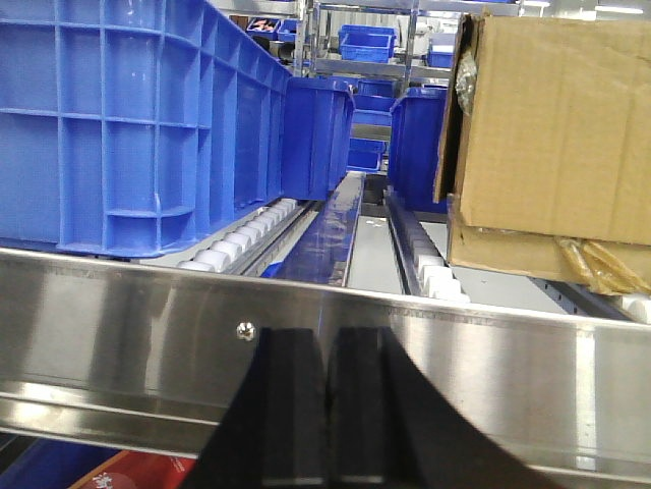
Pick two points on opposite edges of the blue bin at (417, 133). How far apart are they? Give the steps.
True size ≈ 17.6 cm
Edges: (417, 88), (417, 210)
Size in pixels = 210 - 88 = 122 px
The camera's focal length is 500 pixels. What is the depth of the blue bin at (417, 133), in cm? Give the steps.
Distance = focal length × true size / size in pixels = 500 × 17.6 / 122 = 72.1 cm
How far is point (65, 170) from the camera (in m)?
0.30
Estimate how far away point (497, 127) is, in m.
0.39
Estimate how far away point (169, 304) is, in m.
0.23
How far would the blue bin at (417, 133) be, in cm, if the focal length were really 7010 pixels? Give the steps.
Distance = focal length × true size / size in pixels = 7010 × 17.6 / 122 = 1011.3 cm
